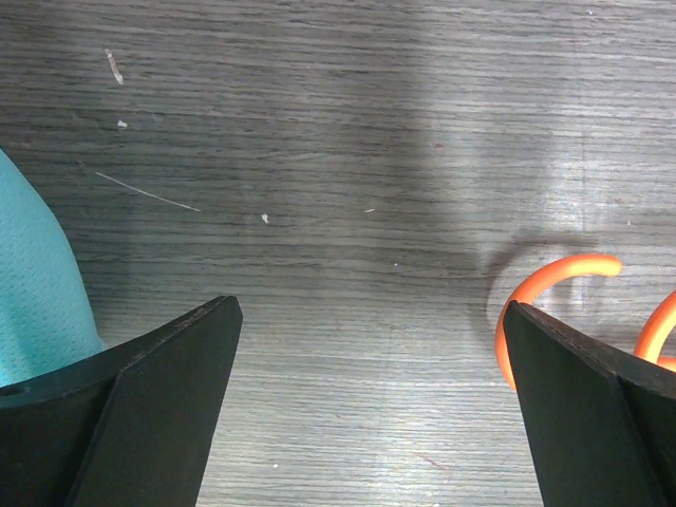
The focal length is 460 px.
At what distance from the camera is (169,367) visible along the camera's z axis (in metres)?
0.105

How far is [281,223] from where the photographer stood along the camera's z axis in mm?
165

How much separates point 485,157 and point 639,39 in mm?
61

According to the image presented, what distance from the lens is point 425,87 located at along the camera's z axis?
148 mm

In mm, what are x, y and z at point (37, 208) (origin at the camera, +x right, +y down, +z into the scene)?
(-69, -10, 111)

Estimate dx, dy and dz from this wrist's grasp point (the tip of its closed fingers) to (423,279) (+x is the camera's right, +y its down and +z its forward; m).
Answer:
(0.021, -0.009, 0.019)

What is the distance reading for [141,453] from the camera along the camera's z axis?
93 mm

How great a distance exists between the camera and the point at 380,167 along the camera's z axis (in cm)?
15.7

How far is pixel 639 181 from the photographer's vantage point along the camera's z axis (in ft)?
0.495

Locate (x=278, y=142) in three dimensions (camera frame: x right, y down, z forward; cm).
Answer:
(-2.0, -3.8, 15.7)

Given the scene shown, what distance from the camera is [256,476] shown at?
0.200 meters

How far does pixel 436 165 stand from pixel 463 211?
0.75 inches

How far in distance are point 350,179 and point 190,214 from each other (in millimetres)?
58

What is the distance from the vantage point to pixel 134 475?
0.091 metres

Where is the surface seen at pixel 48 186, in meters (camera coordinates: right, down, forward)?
(-0.100, -0.023, 0.167)

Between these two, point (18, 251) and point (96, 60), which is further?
point (96, 60)

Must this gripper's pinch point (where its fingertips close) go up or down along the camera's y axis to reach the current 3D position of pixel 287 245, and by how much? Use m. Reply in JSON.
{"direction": "up", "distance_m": 0.022}

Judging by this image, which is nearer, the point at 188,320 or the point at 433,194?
the point at 188,320

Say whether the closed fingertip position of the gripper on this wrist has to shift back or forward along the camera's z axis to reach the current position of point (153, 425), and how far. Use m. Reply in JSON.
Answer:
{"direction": "back", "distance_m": 0.051}

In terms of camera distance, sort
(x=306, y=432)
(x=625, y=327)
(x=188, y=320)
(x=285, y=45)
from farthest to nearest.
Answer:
(x=306, y=432), (x=625, y=327), (x=285, y=45), (x=188, y=320)

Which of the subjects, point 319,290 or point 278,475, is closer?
point 319,290

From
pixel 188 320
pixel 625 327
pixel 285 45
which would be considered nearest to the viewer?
pixel 188 320

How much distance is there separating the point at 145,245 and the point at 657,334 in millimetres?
179

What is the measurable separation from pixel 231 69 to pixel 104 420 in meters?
0.113

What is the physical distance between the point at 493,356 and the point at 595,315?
1.65 inches

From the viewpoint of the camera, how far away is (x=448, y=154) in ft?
0.504

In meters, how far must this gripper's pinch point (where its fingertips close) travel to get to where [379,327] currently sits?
0.028
